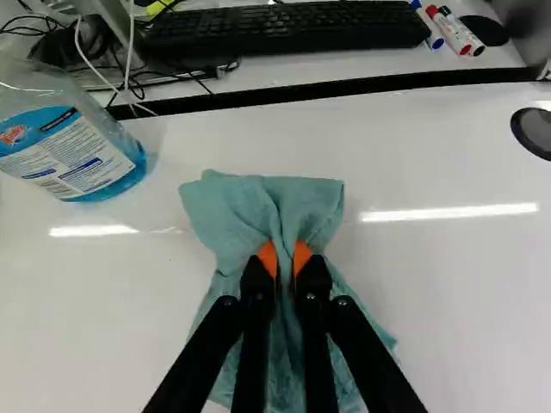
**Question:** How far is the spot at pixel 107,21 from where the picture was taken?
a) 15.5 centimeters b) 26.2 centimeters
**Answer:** b

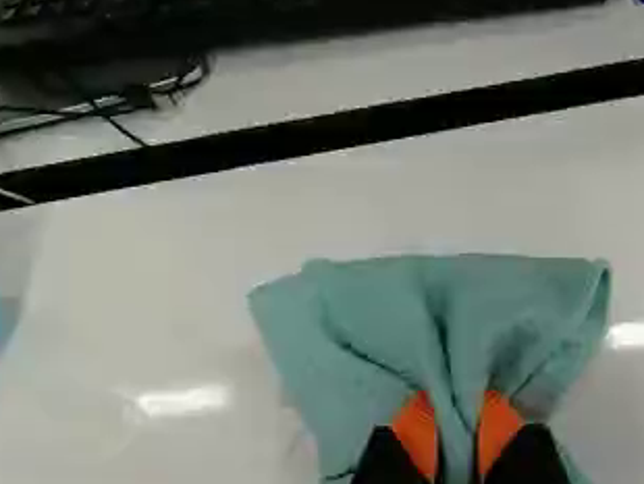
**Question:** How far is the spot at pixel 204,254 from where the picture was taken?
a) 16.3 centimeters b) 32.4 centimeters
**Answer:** b

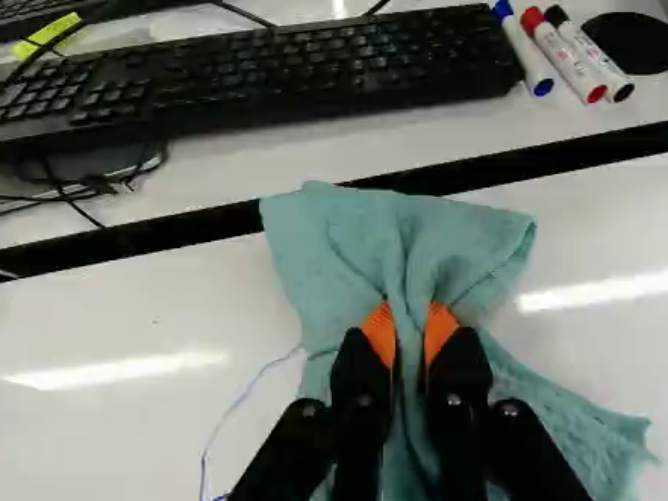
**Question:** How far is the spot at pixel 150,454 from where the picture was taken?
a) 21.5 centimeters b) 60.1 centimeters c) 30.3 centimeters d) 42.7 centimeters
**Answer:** a

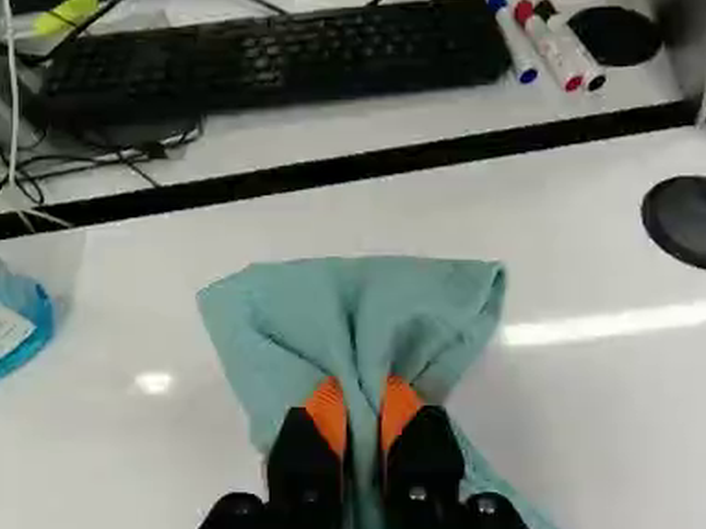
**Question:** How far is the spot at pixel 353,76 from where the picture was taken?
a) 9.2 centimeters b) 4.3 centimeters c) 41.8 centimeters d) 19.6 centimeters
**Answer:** c

